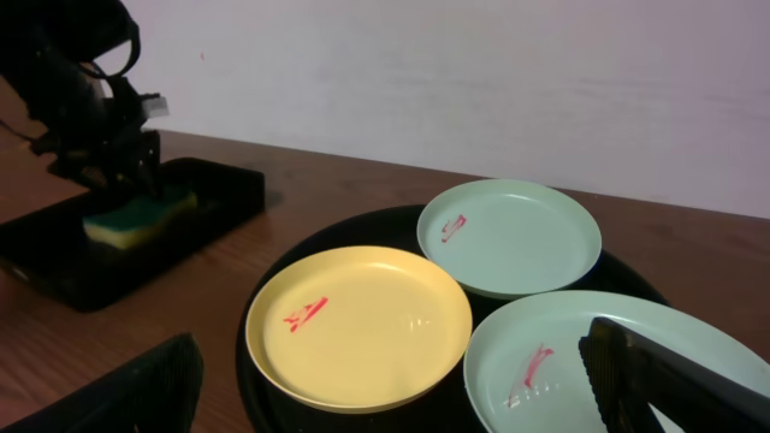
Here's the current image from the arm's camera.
Relative to the TCP, is the rectangular tray located at x=73, y=283 off to the right?
A. No
B. Yes
=> A.
Where's the yellow plate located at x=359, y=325 relative to the claw, left or right?
A. left
B. right
=> A.
Question for the scene: gripper goes 330 millimetres ahead in its facing direction — is the yellow plate still beyond it?
A. Yes
B. No
=> B.
